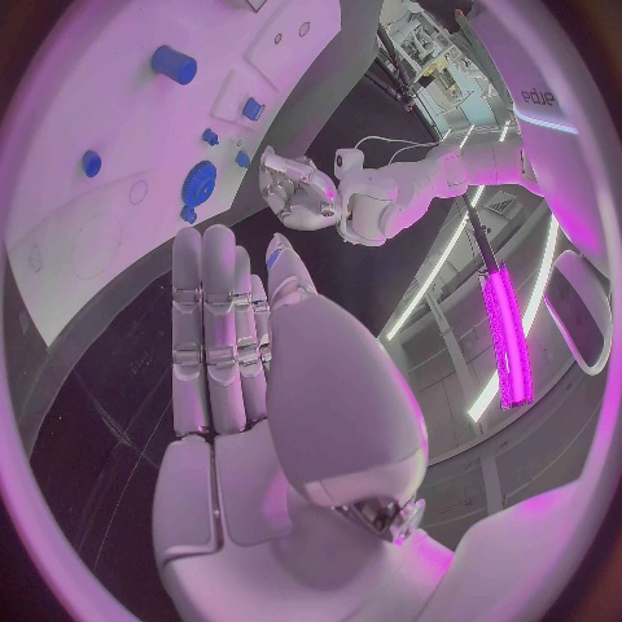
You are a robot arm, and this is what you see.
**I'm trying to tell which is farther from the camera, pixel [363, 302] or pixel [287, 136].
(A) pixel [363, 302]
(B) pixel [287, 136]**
A

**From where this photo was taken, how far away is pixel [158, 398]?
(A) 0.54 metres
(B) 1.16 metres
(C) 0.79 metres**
A

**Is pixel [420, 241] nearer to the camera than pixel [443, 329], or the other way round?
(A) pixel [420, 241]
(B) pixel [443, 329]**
A

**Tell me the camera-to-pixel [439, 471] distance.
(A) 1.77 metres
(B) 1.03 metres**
B

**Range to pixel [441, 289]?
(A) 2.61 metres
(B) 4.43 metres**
A

